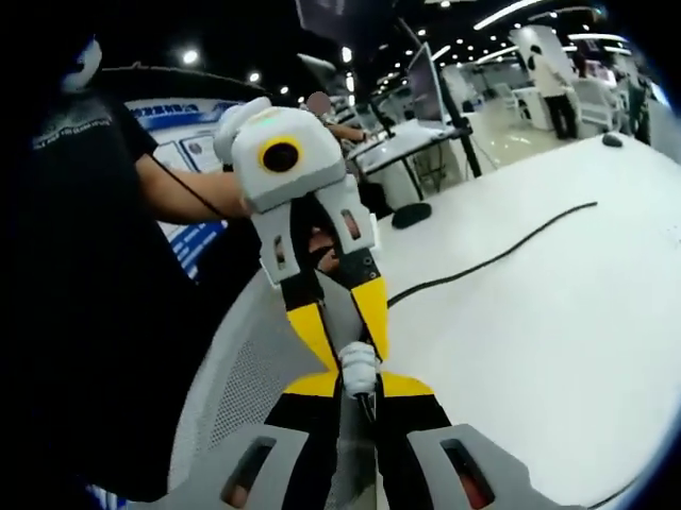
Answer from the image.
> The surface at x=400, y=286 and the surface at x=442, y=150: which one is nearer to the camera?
That's the surface at x=400, y=286.
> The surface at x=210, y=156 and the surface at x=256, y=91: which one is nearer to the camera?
That's the surface at x=210, y=156.
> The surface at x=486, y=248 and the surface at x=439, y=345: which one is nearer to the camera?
That's the surface at x=439, y=345.
